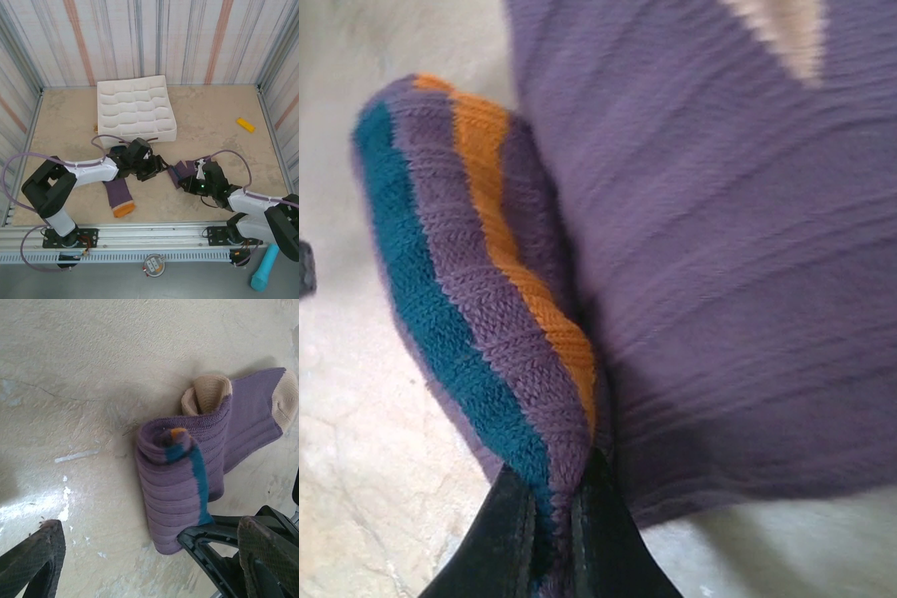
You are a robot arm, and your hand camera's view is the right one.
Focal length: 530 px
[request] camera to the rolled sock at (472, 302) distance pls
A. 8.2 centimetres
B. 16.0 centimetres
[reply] A
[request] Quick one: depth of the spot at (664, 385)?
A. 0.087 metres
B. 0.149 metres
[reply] A
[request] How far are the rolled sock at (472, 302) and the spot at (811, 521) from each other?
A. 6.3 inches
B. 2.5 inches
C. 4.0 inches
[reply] B
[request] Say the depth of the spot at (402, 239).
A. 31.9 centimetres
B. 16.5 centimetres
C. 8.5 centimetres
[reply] C
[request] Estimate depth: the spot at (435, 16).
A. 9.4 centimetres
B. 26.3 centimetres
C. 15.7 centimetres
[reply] C
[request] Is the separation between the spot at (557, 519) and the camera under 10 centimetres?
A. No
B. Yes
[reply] B
